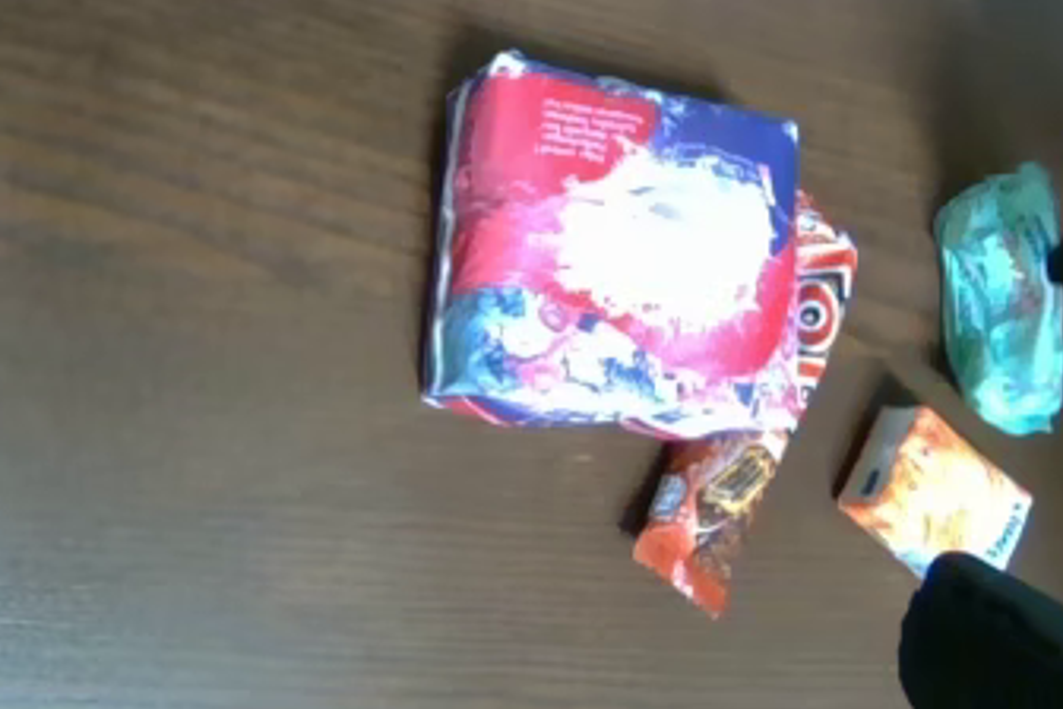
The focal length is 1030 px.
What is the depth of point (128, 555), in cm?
33.2
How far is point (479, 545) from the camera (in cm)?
37.6
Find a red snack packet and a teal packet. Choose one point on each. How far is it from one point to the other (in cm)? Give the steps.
Red snack packet: pixel (722, 466), depth ≈ 38.8 cm
Teal packet: pixel (994, 226), depth ≈ 44.3 cm
Difference in the image plane ≈ 16.4 cm
Depth difference = 44.3 - 38.8 = 5.5 cm
Distance = sqrt(difference in the image plane^2 + depth difference^2) = sqrt(16.4^2 + 5.5^2) = 17.3 cm
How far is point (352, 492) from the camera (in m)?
0.362
